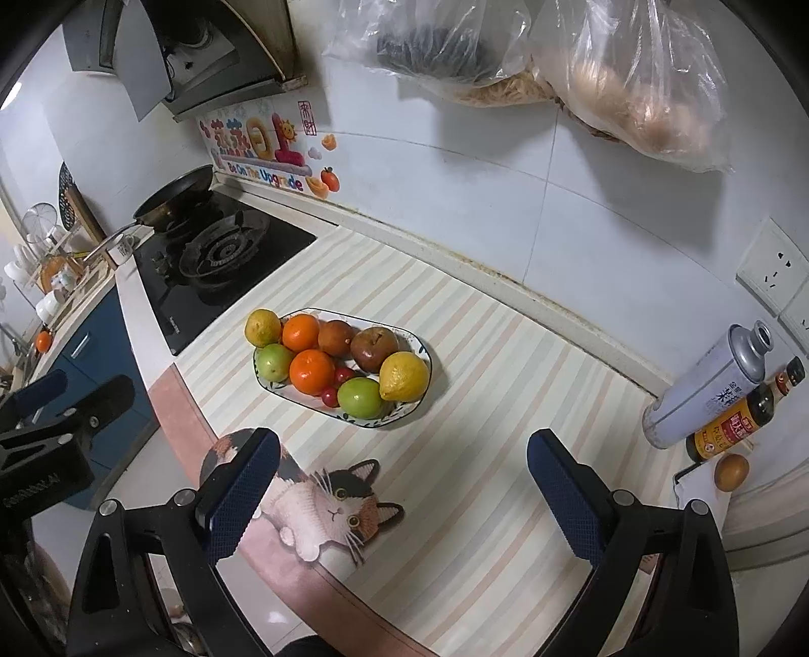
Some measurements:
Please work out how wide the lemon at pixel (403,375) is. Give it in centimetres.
5.8 cm
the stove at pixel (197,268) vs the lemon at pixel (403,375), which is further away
the stove
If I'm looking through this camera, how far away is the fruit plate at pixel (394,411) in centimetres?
39.1 cm
